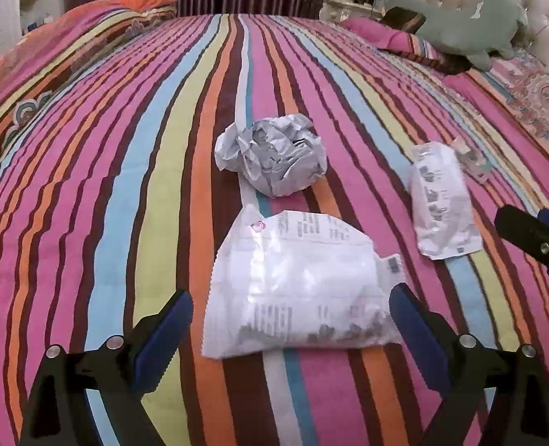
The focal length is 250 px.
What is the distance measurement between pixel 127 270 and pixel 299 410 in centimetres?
13.8

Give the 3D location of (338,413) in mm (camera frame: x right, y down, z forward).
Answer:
(34, 107, 108)

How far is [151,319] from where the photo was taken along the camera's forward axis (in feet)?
0.27

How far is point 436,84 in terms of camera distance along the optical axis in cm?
50.8

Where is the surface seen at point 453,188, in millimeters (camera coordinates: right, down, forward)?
(145, -29, 167)

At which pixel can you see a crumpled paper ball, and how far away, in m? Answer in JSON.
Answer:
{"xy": [276, 156], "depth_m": 0.160}

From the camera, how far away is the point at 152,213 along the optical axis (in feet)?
0.58

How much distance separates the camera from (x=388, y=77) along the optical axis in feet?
1.45

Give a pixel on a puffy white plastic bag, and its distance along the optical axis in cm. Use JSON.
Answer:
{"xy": [297, 285], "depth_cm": 11.9}

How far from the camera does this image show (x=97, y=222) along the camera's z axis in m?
0.17

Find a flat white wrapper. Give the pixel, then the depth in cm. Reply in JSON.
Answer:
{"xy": [442, 199], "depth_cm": 16.3}

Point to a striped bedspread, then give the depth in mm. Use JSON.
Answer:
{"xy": [85, 186], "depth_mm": 186}

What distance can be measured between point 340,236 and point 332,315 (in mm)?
44

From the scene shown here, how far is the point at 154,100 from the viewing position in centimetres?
27.8

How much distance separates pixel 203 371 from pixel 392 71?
672mm

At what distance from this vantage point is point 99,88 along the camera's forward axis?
0.31 m

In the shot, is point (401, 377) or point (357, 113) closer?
point (401, 377)

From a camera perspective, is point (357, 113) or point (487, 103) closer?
point (357, 113)

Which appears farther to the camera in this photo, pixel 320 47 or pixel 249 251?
pixel 320 47

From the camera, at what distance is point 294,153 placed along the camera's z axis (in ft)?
0.52

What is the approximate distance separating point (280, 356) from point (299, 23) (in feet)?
3.73
